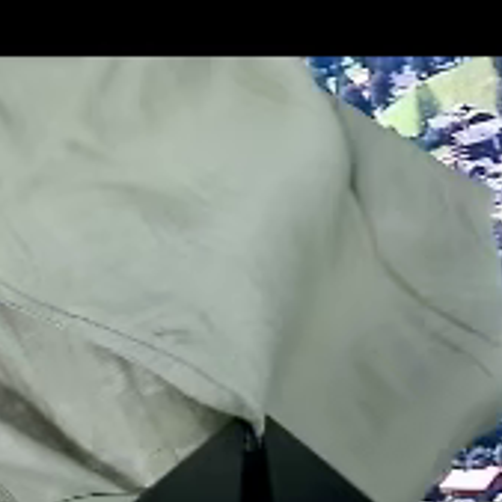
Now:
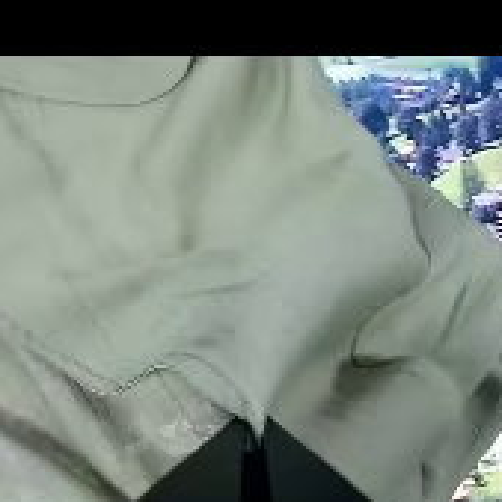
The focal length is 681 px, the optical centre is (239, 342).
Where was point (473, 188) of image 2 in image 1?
[428, 111]
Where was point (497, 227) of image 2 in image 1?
[452, 147]
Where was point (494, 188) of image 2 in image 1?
[449, 110]
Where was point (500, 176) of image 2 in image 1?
[455, 98]
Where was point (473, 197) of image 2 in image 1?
[428, 120]
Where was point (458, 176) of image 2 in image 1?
[414, 101]
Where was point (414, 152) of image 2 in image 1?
[368, 81]
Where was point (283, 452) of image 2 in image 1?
on the gripper
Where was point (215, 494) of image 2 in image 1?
on the gripper
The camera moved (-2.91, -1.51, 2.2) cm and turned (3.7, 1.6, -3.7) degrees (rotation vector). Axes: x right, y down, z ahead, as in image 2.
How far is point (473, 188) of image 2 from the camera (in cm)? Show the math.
Match in image 1: (428, 111)
Lens distortion: small
Corrected for the turn = (428, 111) rotated by (-3.7, -1.6, 3.7) degrees = (417, 172)
Disparity in x = 417 - 473 = -56 px
Pixels from centre = 417 - 239 = 178 px
Depth = (focal length · move right - pixels from centre · move ahead) / disparity = (681 · (-2.91) - 178 · 2.2) / (-56) = (-1981.71 - 391.6) / (-56) = -2373.31 / (-56) = 42.4 cm
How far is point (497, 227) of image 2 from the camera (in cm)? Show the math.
Match in image 1: (452, 147)
Lens distortion: small
Corrected for the turn = (452, 147) rotated by (-3.7, -1.6, 3.7) degrees = (439, 208)
Disparity in x = 439 - 497 = -58 px
Pixels from centre = 439 - 239 = 200 px
Depth = (focal length · move right - pixels from centre · move ahead) / disparity = (681 · (-2.91) - 200 · 2.2) / (-58) = (-1981.71 - 440) / (-58) = -2421.71 / (-58) = 41.8 cm
